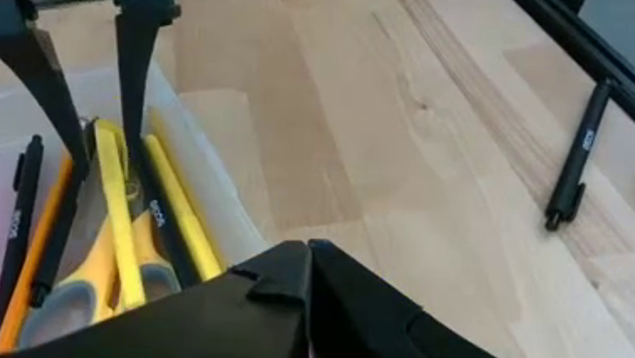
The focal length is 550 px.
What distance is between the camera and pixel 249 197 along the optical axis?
302 millimetres

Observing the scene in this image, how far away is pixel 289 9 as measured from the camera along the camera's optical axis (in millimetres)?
453

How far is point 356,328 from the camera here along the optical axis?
0.233 feet

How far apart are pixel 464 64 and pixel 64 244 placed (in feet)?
0.967

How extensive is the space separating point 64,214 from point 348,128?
0.581 ft

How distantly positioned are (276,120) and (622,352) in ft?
0.706

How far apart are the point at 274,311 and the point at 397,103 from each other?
31.3 cm

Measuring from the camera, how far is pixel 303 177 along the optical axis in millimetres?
315

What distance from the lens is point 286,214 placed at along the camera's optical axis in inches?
11.59

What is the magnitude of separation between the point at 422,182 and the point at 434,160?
21mm

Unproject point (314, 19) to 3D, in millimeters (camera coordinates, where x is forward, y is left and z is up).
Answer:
(443, 3, 129)

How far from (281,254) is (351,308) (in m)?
0.023

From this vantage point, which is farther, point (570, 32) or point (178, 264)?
point (570, 32)

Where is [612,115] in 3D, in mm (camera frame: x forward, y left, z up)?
(368, -183, 40)

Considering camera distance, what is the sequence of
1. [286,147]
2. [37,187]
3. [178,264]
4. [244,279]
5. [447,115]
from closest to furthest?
1. [244,279]
2. [178,264]
3. [37,187]
4. [286,147]
5. [447,115]

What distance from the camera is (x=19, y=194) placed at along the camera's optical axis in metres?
0.278

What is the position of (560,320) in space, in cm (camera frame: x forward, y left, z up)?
(26.0, -10.7, -6.3)

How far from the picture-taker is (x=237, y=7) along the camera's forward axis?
45.4 cm

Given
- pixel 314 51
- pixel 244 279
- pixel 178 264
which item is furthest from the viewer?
pixel 314 51

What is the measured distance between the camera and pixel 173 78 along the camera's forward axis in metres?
0.380

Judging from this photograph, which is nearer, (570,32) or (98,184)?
(98,184)

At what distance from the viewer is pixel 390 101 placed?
1.211ft

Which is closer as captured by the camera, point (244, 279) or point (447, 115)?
point (244, 279)
